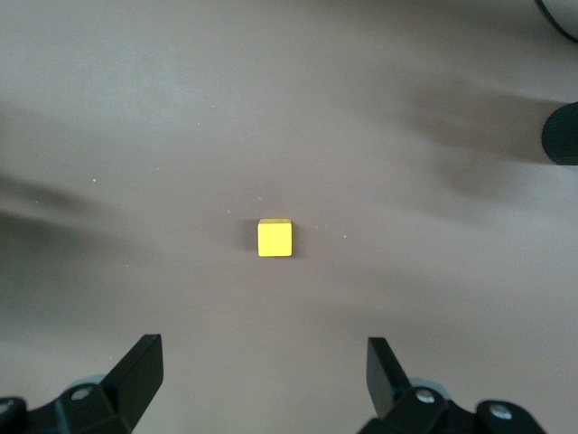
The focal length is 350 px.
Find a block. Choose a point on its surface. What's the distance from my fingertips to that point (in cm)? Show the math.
Where the fingertips would meet: pixel (268, 345), depth ≈ 16.4 cm
Block: pixel (274, 238), depth ≈ 51.8 cm
Forward = object depth - fingertip depth = 51.8 - 16.4 = 35.4 cm
Right of the fingertips ≈ -1.5 cm
Down from the fingertips ≈ -3.0 cm
Distance = sqrt(forward^2 + right^2 + down^2) = sqrt(35.4^2 + (-1.5)^2 + (-3.0)^2) = 35.6 cm
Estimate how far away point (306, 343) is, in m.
0.60
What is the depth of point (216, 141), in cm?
54.6
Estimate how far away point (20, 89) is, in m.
0.53
